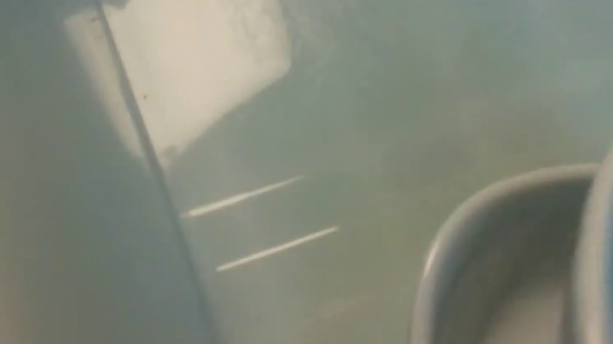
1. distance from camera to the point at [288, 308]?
About 0.210 m
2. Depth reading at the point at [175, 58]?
About 0.238 m
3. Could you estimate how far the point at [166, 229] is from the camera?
About 0.218 m
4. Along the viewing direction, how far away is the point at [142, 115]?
About 0.231 m
